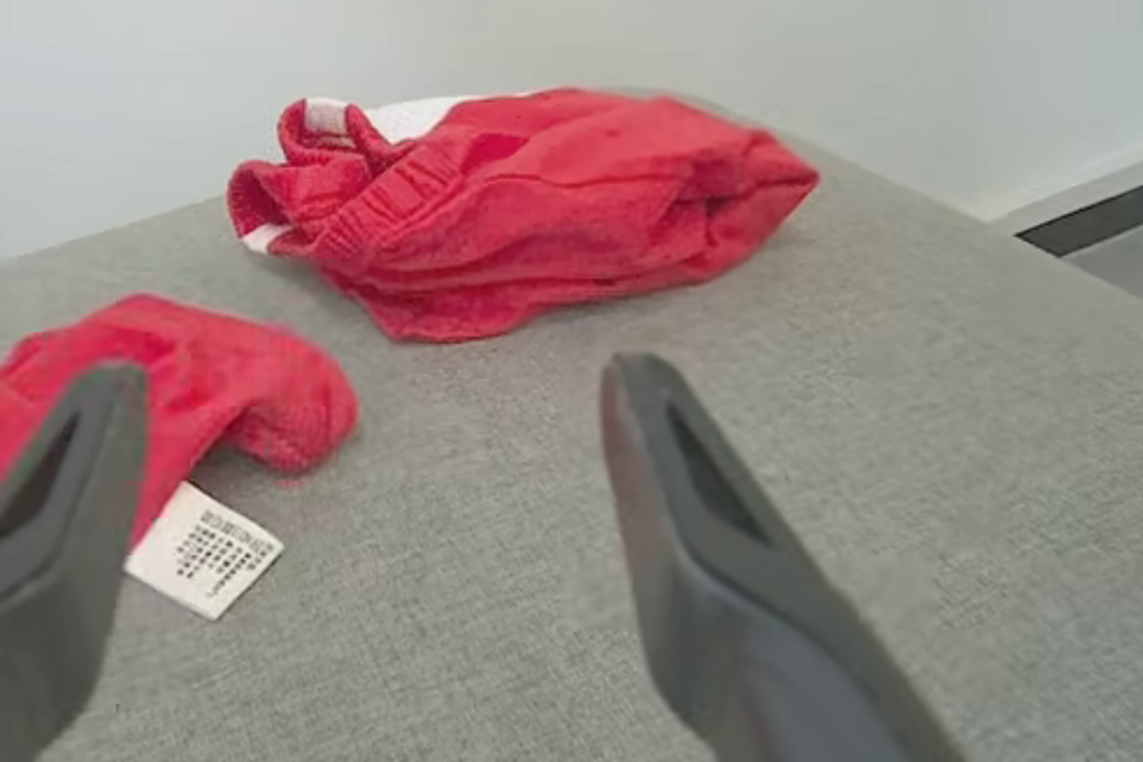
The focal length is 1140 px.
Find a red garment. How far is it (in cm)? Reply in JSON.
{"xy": [479, 210], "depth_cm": 32.2}
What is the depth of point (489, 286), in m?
0.342
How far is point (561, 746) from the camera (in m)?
0.222
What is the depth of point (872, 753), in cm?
7.3
